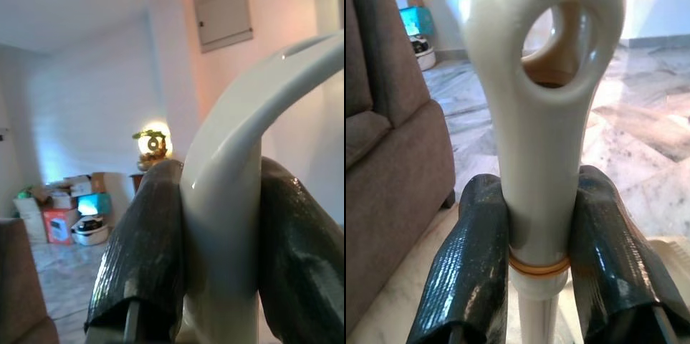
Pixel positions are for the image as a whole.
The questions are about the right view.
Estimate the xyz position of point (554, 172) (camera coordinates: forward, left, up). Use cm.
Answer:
(7.0, -0.9, 0.0)

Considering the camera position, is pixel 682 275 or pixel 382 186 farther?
pixel 382 186

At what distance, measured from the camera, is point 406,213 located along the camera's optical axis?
853 mm

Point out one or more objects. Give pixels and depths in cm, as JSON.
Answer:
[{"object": "white broom handle", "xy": [542, 143], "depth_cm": 6.5}]

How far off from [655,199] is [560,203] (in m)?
1.08

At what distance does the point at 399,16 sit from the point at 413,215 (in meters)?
0.58

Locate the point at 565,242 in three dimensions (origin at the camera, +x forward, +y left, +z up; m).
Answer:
(0.088, -0.014, -0.021)

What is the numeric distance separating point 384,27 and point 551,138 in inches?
35.33

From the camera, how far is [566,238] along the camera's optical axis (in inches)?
3.44

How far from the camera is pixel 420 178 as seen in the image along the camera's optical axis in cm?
88.5

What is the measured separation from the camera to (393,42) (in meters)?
0.80

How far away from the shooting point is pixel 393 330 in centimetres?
82.3

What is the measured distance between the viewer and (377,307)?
88.2 centimetres

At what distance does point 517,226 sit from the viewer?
82 millimetres

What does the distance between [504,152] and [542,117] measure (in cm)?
1.4

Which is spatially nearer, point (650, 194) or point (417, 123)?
point (417, 123)

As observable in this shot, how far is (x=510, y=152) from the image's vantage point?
0.07 m

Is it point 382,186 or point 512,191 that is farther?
point 382,186
